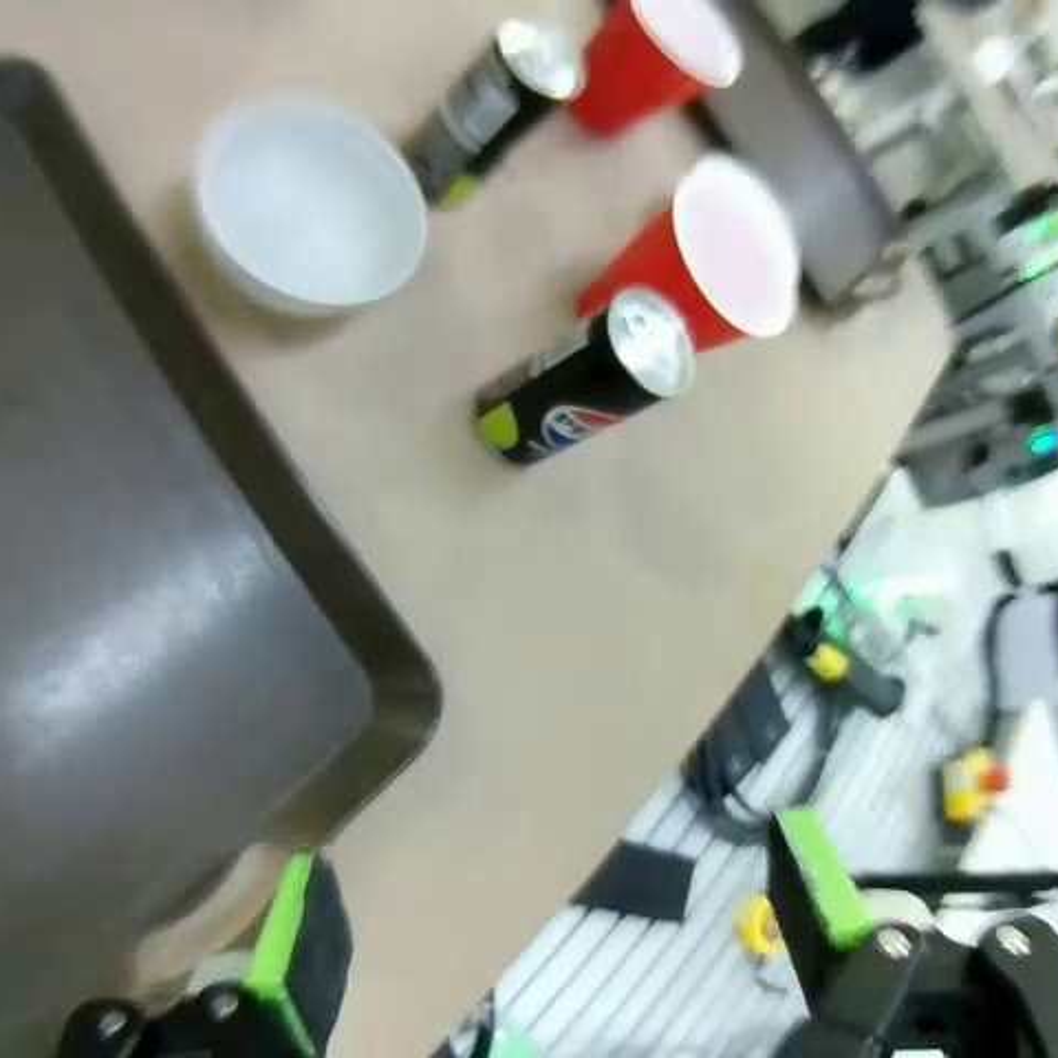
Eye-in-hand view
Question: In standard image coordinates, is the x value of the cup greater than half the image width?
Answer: Yes

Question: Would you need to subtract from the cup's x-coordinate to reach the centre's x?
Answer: Yes

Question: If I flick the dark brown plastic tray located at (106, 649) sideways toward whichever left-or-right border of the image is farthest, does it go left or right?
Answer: Right

